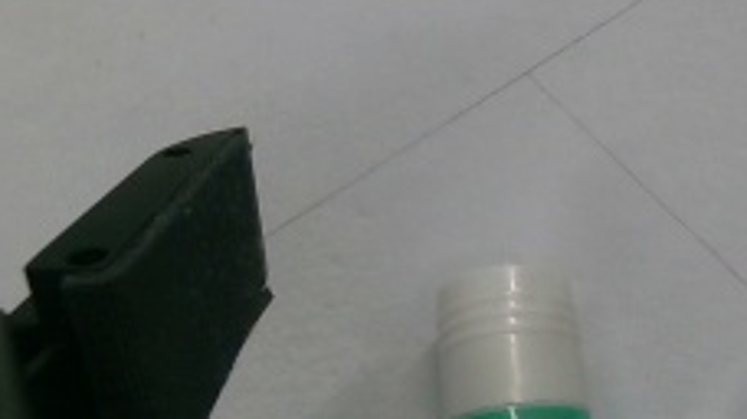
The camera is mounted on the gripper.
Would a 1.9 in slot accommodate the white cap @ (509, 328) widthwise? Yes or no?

yes

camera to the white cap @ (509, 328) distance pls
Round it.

5 in

